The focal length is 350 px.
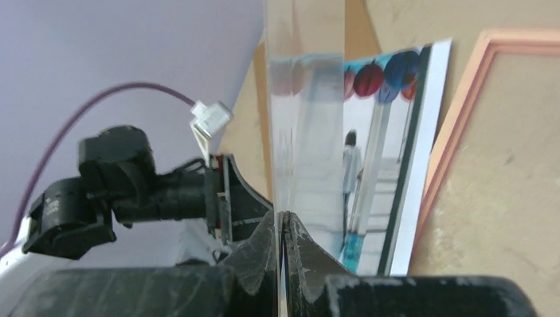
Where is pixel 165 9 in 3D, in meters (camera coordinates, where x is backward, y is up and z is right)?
(-0.727, 0.313, -0.240)

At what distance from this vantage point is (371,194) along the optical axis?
0.515 m

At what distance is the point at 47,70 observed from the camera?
0.645 metres

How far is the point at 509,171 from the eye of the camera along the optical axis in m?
0.390

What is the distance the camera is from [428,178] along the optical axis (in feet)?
1.499

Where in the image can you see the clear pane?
[303,123]

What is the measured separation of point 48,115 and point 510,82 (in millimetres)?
767

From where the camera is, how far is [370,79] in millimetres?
570

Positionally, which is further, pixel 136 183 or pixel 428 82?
pixel 428 82

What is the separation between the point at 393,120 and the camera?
52.1 cm

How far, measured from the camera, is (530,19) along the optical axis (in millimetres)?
409

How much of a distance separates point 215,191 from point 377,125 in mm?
285

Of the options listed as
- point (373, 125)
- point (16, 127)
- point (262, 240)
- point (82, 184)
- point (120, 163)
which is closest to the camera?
point (262, 240)

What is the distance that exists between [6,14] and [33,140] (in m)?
0.223

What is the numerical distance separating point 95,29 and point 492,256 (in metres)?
0.752

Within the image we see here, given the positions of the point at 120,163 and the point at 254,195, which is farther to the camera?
the point at 254,195

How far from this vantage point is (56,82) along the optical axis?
2.158 ft

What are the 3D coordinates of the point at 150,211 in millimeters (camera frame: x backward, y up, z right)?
(-398, -61, -149)
